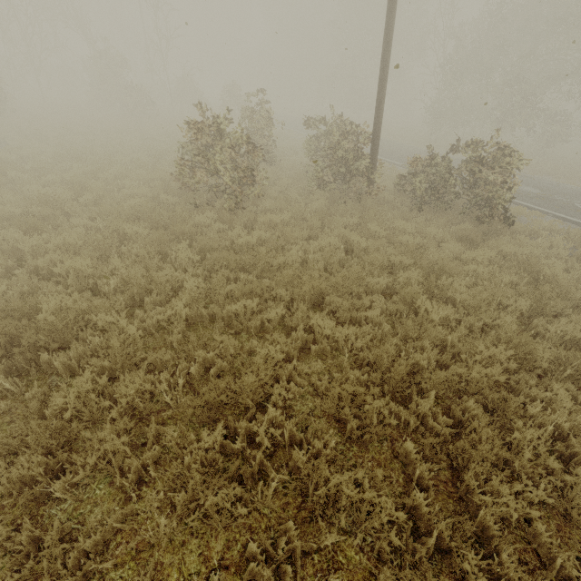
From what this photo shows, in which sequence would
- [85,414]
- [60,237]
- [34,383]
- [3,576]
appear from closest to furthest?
[3,576] < [85,414] < [34,383] < [60,237]

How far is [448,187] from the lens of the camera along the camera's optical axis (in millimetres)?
9906

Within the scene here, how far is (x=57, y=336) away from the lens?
14.6 feet

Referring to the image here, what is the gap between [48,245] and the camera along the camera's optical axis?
6082 millimetres

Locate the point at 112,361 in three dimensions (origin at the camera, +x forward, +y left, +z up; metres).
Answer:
(4.17, 2.56, -1.02)

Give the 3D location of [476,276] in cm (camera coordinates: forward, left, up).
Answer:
(698, -446, 34)

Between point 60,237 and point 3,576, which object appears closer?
point 3,576

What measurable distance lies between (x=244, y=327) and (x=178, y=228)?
3.59 meters

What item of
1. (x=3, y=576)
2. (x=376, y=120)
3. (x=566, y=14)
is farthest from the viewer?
(x=566, y=14)

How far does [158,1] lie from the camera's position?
23.2 metres

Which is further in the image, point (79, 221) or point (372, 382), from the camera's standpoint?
point (79, 221)

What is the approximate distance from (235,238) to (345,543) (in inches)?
247

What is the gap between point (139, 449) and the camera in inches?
138

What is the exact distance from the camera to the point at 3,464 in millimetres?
2910

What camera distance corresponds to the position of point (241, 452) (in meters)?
3.57

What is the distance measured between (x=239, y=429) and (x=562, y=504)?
12.7ft

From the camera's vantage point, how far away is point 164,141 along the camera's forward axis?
1733cm

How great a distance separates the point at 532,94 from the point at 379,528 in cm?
2721

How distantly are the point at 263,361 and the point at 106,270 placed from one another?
395 cm

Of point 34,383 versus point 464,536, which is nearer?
point 464,536

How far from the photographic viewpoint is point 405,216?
984cm

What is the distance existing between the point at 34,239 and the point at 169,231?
2.80 m

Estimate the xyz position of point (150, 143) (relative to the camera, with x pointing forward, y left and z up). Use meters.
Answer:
(14.88, 7.18, 7.51)
